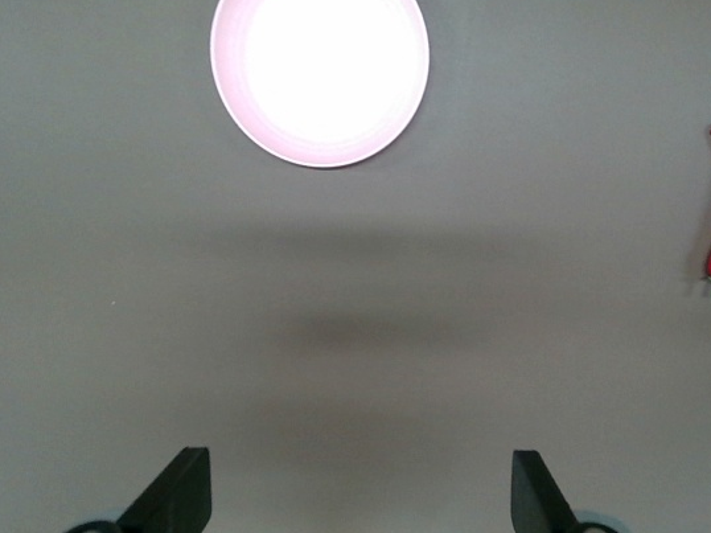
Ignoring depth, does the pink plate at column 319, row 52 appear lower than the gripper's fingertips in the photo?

No

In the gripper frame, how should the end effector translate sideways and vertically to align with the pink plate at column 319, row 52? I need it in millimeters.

Left 62 mm; up 235 mm

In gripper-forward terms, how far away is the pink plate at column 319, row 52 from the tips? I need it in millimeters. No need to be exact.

Around 339 mm

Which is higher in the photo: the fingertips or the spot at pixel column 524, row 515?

The fingertips

